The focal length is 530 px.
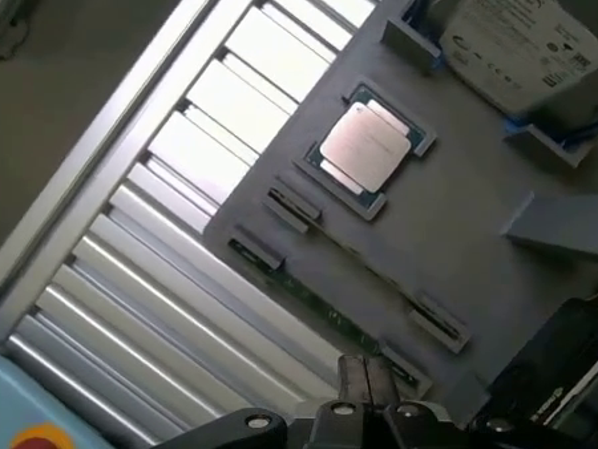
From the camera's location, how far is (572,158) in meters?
0.267

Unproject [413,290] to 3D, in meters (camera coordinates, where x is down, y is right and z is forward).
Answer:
(0.040, 0.069, 0.312)

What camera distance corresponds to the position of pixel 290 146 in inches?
12.35

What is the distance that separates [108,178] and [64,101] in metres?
0.972

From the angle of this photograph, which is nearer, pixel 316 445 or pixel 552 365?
pixel 316 445

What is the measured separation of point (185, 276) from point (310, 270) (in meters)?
0.079

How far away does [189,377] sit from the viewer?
33.1cm

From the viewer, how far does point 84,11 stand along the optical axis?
3.826ft

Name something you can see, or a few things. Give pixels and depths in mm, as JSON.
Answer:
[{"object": "bench", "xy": [229, 76], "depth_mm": 321}, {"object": "grey tray", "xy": [480, 222], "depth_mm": 309}, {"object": "ram", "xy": [323, 307], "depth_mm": 317}]

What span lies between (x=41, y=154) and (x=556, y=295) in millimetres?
1163

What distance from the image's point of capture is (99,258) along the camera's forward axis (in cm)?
33.1

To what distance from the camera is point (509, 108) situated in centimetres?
28.8

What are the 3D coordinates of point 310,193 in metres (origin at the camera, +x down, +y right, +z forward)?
(-0.019, 0.007, 0.312)

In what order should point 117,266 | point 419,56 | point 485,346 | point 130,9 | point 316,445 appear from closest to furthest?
point 316,445 < point 419,56 < point 485,346 < point 117,266 < point 130,9

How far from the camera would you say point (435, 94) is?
307 mm

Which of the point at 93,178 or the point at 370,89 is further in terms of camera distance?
the point at 93,178

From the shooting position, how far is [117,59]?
1163 millimetres

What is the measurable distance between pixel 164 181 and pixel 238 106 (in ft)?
0.214
